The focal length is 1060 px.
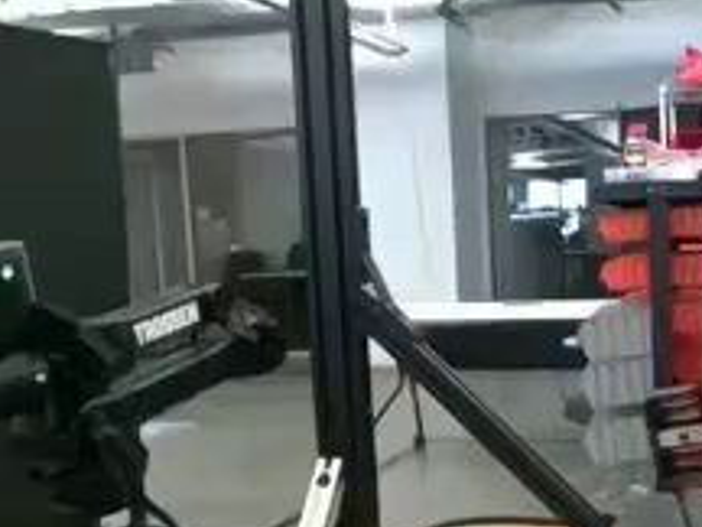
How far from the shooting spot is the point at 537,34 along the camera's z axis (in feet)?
18.373

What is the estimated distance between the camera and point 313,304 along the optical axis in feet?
2.965

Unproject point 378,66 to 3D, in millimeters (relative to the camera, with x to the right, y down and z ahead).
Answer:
(182, -1050, 5805)

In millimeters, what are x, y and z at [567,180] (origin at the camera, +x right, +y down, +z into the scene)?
(1137, -436, 5397)

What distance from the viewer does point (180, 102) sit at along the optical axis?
19.276 ft

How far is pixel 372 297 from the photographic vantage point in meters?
0.896

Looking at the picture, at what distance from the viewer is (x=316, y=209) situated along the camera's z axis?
899mm

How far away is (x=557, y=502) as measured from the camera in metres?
0.845

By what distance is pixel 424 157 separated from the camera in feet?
18.678

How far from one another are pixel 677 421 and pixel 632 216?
283.9 cm

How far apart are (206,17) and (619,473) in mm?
3606

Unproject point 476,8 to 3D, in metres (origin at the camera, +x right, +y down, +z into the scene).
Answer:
(0.697, -1.369, 5.719)

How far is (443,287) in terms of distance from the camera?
5.647 m

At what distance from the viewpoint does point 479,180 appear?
18.403 ft
